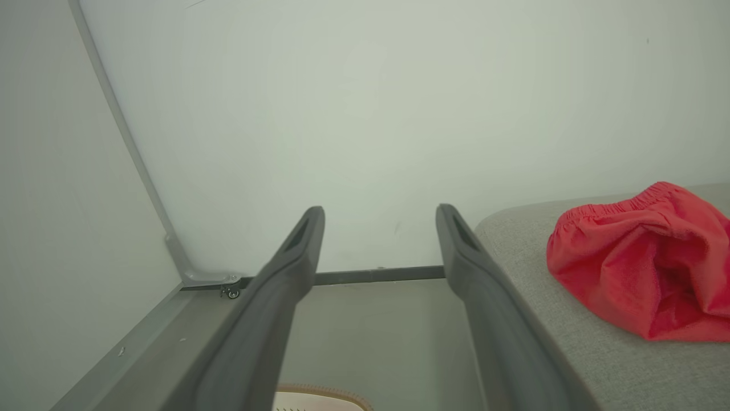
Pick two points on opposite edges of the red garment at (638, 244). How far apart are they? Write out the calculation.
Real span ≈ 12.4 cm
Edges: (638, 194), (638, 334)
Span in pixels = 334 − 194 = 140 px
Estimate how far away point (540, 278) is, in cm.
33.7
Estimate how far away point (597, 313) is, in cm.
26.2
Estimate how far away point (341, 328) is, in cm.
80.3
